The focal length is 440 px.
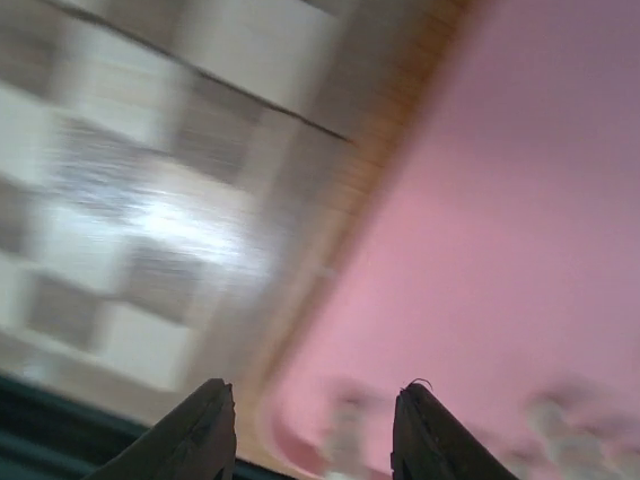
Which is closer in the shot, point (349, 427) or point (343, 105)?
point (343, 105)

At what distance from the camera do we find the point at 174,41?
12.9 centimetres

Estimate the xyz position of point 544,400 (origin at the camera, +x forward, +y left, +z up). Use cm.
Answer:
(19.9, -10.2, -7.3)

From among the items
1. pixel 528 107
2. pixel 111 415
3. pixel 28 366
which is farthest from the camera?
pixel 111 415

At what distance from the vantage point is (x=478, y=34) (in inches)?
5.51

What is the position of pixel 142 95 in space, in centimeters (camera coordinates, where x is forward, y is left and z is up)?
(13.5, 5.4, 4.4)

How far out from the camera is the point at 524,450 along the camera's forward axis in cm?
21.1

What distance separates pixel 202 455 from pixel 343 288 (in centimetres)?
11.3

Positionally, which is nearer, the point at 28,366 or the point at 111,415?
the point at 28,366

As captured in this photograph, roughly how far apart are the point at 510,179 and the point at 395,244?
0.157ft

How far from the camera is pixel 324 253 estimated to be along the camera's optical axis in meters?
0.172

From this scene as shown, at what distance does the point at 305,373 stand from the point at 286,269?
65mm

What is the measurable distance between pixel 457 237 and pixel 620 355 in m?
0.094

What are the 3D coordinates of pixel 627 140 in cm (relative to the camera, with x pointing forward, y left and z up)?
(15.6, -10.8, 3.5)

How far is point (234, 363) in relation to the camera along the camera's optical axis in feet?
0.563

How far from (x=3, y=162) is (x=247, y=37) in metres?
0.091

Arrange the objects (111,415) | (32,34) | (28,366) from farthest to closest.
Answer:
(111,415) → (28,366) → (32,34)

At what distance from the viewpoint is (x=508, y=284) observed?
0.588ft

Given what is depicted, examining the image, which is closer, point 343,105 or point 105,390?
point 343,105

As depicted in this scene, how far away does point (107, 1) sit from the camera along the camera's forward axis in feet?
0.411

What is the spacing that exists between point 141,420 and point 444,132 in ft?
0.550

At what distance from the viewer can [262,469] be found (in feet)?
0.791

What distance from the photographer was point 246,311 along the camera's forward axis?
0.163 m
